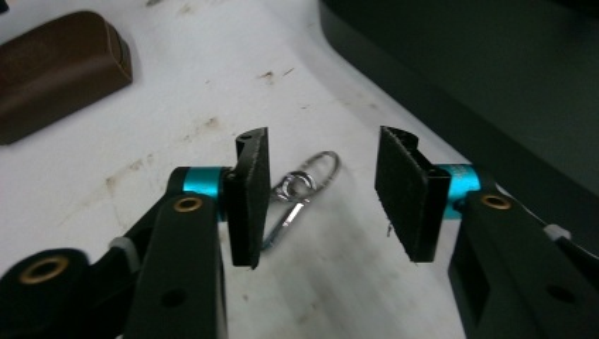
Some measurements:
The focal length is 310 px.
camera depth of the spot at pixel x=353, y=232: 14.3 cm.
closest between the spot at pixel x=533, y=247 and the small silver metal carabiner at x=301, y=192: The spot at pixel x=533, y=247.
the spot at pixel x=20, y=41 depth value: 22.9 cm.
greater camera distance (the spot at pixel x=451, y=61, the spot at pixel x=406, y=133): The spot at pixel x=451, y=61.
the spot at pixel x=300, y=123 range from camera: 18.2 cm.
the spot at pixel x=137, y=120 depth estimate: 20.6 cm.
